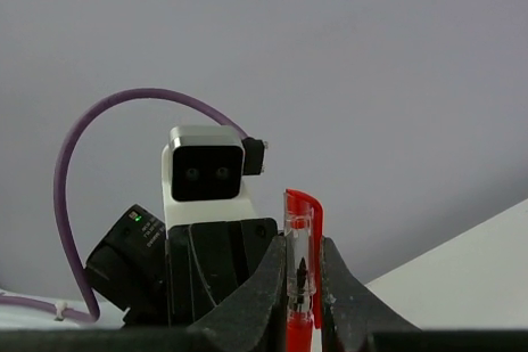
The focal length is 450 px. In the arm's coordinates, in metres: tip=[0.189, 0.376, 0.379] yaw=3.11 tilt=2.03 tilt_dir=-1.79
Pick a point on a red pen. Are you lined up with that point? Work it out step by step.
Red pen: at (304, 210)
Going straight down, the gripper lands at: (305, 250)
Offset right in the image ≈ 0.005 m
Offset up in the image ≈ -0.001 m
Image right, in the arm's axes = (cos(yaw), sin(yaw)) = (cos(3.11), sin(3.11)) = (-1.000, 0.032)
Image up, in the arm's axes = (-sin(yaw), cos(yaw)) = (-0.032, -1.000)
Move = offset right × image right + offset up × image up = 0.005 × (-1.000, 0.032) + (-0.001) × (-0.032, -1.000) = (-0.005, 0.001) m
New position = tip + move = (0.189, 0.376) + (-0.005, 0.001) = (0.184, 0.377) m
Length of the move = √((-0.005)² + 0.001²) = 0.005 m
Lined up (within 0.02 m)? 0.005 < 0.02, so yes
